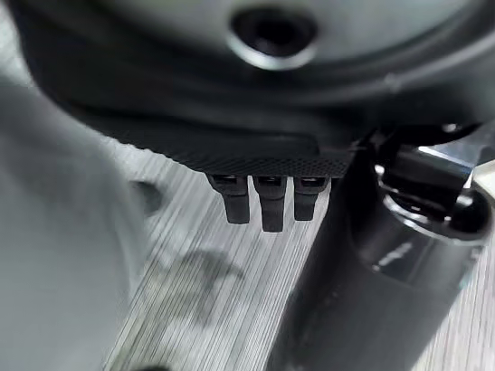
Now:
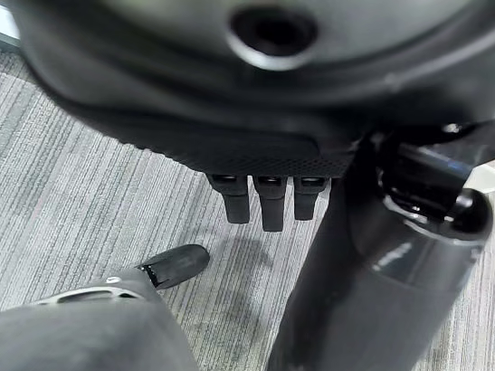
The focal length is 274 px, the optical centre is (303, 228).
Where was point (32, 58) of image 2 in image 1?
on the gripper
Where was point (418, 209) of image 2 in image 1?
on the gripper
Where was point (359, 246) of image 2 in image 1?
on the gripper
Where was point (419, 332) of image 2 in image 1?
on the gripper
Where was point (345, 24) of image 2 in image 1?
on the gripper
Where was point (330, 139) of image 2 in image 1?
on the gripper
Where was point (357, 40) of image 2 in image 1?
on the gripper
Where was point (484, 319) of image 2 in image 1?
hidden
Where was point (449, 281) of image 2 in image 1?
on the gripper
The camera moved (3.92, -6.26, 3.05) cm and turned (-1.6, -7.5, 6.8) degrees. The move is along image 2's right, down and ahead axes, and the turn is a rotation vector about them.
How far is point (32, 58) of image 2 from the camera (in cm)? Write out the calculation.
Match in image 1: it moves with the camera, so can't triangulate
Depth by eye ≈ 4.9 cm
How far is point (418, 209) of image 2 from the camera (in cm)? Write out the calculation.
Match in image 1: it moves with the camera, so can't triangulate
Depth by eye ≈ 6.2 cm
